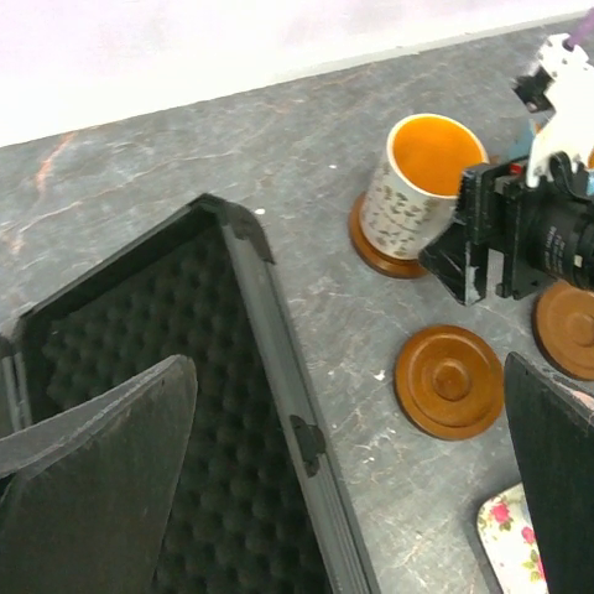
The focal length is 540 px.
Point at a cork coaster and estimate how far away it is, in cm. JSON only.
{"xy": [401, 269], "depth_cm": 53.5}
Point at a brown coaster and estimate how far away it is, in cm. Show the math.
Location: (448, 376)
Edge pixels: (449, 326), (449, 439)
Size in the image = 439 - 326 = 113 px
Real size ~ 10.8 cm
Distance = focal length * real size / size in the image = 540 * 10.8 / 113 = 51.6 cm
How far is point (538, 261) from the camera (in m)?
0.358
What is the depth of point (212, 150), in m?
0.557
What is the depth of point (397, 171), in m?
0.430
